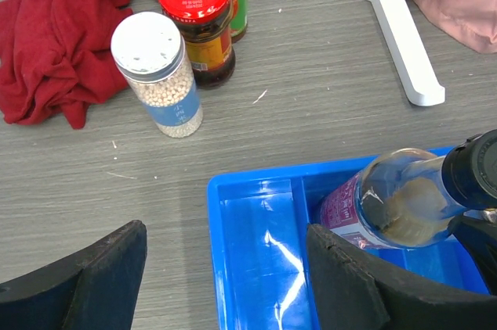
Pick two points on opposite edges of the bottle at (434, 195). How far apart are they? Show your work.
Actual size ≈ 5.2 cm
Opposite edges: (421, 150), (447, 235)
Apparent size = √((447 - 421)² + (235 - 150)²) = 89 px
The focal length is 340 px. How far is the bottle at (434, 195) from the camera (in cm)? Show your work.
Depth = focal length · actual size / apparent size = 340 · 5.2 / 89 = 19.9 cm
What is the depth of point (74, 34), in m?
0.380
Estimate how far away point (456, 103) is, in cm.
40.1
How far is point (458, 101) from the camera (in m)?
0.401
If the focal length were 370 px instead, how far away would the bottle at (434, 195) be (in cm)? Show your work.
Depth = focal length · actual size / apparent size = 370 · 5.2 / 89 = 21.6 cm
